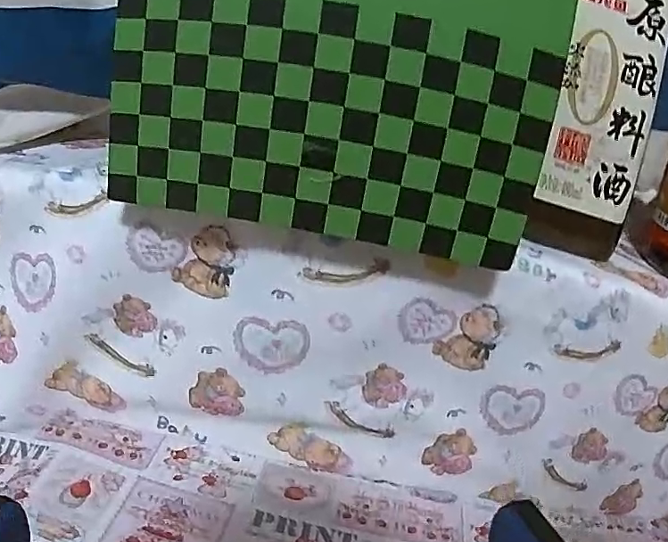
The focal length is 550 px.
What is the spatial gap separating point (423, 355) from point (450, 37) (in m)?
0.150

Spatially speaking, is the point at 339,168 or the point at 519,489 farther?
the point at 519,489

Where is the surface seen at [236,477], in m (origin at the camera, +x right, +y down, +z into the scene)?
(-0.051, 0.111, 0.276)

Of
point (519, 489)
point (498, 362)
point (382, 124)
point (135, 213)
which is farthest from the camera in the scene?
point (519, 489)

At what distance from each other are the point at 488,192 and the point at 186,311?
0.498 ft

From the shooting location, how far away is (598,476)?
0.951 ft

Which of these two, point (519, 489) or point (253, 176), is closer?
point (253, 176)

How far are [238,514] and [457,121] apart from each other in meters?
0.207

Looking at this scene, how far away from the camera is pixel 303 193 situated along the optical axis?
0.215 metres

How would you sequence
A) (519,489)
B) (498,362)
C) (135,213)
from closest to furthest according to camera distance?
(135,213) → (498,362) → (519,489)

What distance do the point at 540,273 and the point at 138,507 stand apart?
0.740 ft

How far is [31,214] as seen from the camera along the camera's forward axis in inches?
9.71

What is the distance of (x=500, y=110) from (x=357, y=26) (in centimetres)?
6.1

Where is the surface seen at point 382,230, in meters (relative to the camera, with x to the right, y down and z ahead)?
(0.020, -0.016, 0.221)

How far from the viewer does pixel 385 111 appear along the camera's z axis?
200 mm

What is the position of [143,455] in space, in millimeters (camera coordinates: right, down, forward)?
(-103, 100, 274)

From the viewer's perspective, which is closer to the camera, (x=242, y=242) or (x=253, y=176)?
(x=253, y=176)

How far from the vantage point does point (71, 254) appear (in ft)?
0.805

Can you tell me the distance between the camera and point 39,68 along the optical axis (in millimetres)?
258

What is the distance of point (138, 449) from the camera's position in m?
0.276

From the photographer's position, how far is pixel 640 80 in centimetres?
23.4

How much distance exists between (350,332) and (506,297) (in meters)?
0.077

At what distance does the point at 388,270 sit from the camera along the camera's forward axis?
9.75 inches
